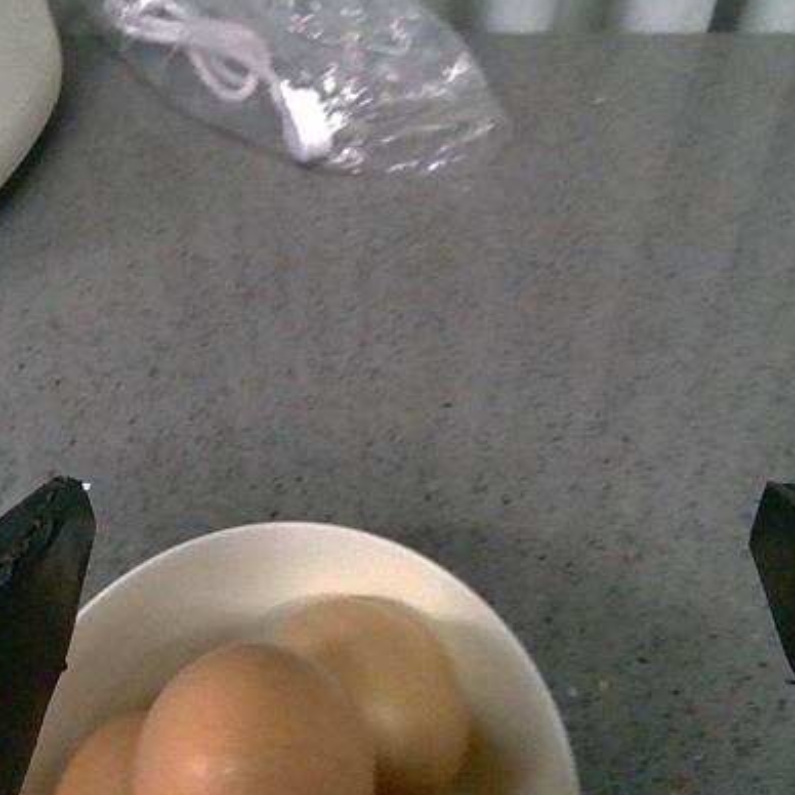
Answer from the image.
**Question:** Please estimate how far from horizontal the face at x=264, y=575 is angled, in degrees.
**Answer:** 57

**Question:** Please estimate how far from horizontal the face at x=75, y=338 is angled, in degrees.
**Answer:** 0

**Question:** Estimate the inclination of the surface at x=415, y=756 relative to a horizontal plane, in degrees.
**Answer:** 30

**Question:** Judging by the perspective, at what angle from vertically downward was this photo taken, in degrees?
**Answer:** 42

